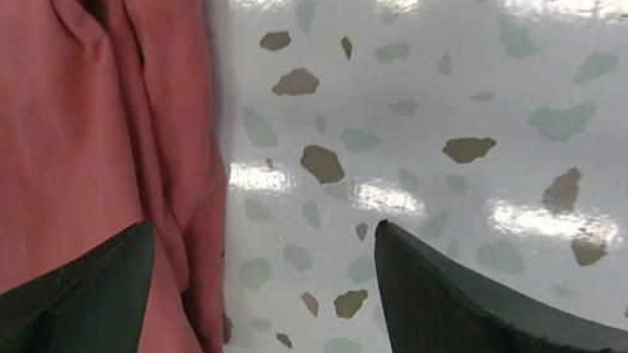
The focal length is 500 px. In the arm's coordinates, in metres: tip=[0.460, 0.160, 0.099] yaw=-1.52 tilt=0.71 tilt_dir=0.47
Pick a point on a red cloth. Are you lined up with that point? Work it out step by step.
Red cloth: at (34, 85)
Where the gripper would land, going straight down: (325, 173)
Gap right in the picture ≈ -0.119 m
Gap up in the picture ≈ 0.040 m
Picture right, in the arm's axes = (cos(yaw), sin(yaw)) = (cos(-1.52), sin(-1.52)) = (0.051, -0.999)
Picture up, in the arm's axes = (-sin(yaw), cos(yaw)) = (0.999, 0.051)
Move = gap right × picture right + gap up × picture up = -0.119 × (0.051, -0.999) + 0.040 × (0.999, 0.051) = (0.034, 0.121) m
New position = tip + move = (0.460, 0.160) + (0.034, 0.121) = (0.494, 0.281) m
Length of the move = √(0.034² + 0.121²) = 0.126 m
Lined up (within 0.02 m)? 0.126 ≥ 0.02, so no
